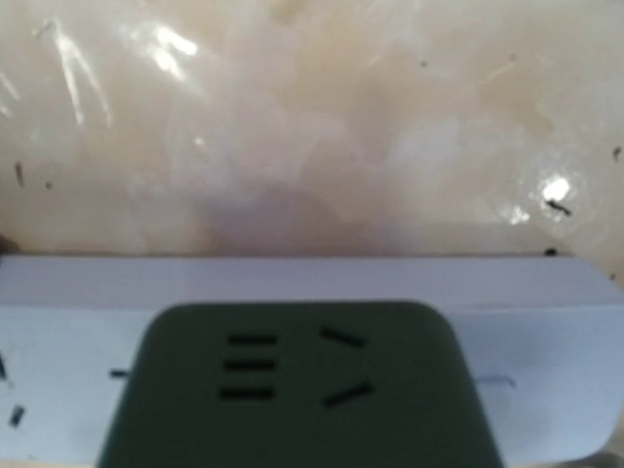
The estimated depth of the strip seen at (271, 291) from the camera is 4.4 in.
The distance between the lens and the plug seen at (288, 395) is 2.9 in.
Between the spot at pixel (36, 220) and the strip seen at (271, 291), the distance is 2.4 in.
